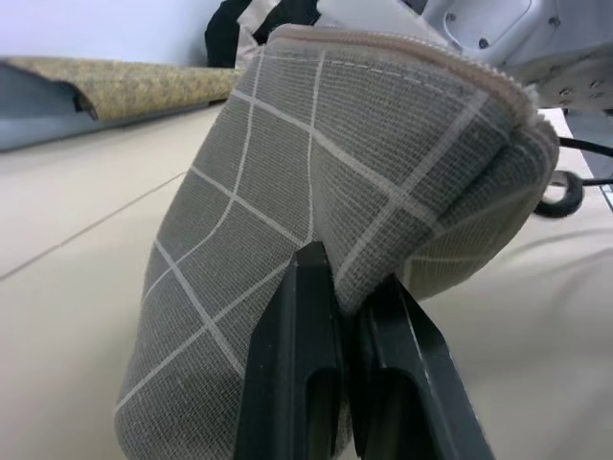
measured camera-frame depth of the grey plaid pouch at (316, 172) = 93 millimeters.
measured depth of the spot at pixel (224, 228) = 127 millimeters.
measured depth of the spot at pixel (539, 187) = 70 millimeters.
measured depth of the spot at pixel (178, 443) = 84 millimeters.
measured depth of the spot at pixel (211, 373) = 88 millimeters.
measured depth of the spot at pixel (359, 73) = 84 millimeters.
